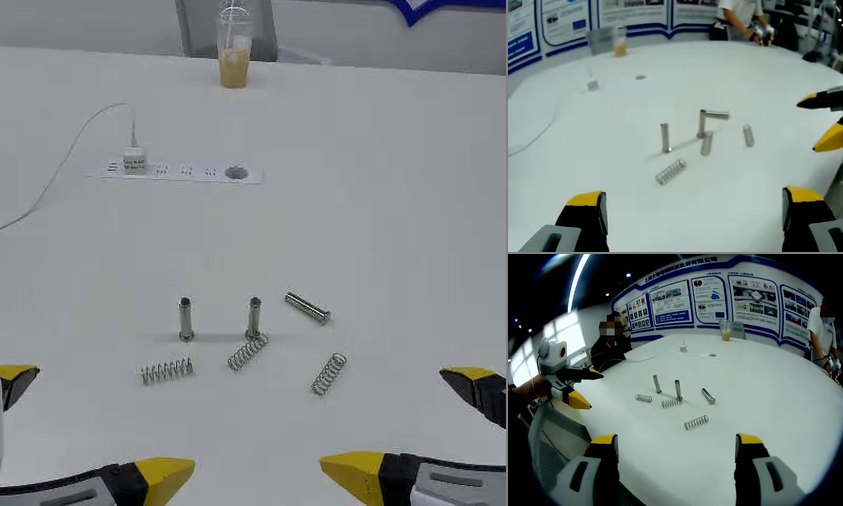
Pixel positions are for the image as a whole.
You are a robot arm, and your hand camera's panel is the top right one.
**Question:** Which is further into the scene, the person @ [740, 2] or the pins @ [665, 138]?
**Answer:** person

**Question:** Which has the larger distance to the camera, the point at [552, 76] or the point at [730, 192]?
**Answer:** point at [552, 76]

**Question:** From the viewpoint of this shot, is the spring @ [669, 172] under 50 cm away? True or false?
**Answer:** true

**Question:** Estimate the distance from the camera to the point at [557, 181]. Answer in cm. A rough figure will do. Just the number.
**Answer:** 23

**Question:** Length of the straight line joining the spring @ [669, 172] and the person @ [740, 2], in cm? A rough figure will do. Just the number.
**Answer:** 163

**Question:** Distance between the point at [811, 223] and the pins @ [665, 138] please
Answer in cm. A rough figure will do. Just the number.
**Answer:** 23

**Question:** The point at [669, 23] is how far from the camera, in cm? A rough figure will do. Just the number.
**Answer:** 205

**Question:** How far is the point at [665, 48] from me, looking through this camera, in cm? A rough figure will do. Just the number.
**Answer:** 97

